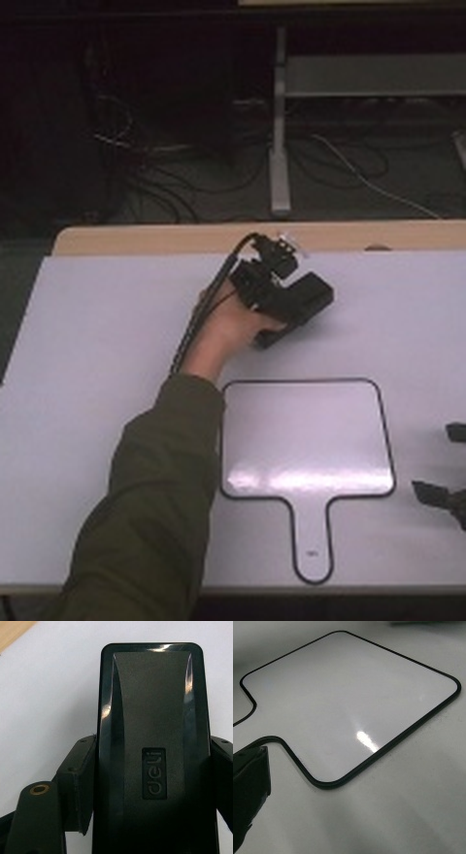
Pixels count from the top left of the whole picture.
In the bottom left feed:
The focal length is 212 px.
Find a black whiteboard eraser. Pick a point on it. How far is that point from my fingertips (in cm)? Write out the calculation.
Where the fingertips would meet: pixel (150, 751), depth ≈ 11.4 cm
Black whiteboard eraser: pixel (152, 752), depth ≈ 8.2 cm
Ahead = object depth - fingertip depth = 8.2 - 11.4 = -3.2 cm
Right of the fingertips ≈ -0.2 cm
Down from the fingertips ≈ -0.2 cm
Straight-line distance = √(ahead² + right² + down²) = √((-3.2)² + (-0.2)² + (-0.2)²) = 3.2 cm
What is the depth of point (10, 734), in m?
0.161
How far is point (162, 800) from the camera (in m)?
0.078
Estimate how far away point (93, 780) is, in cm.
8.0
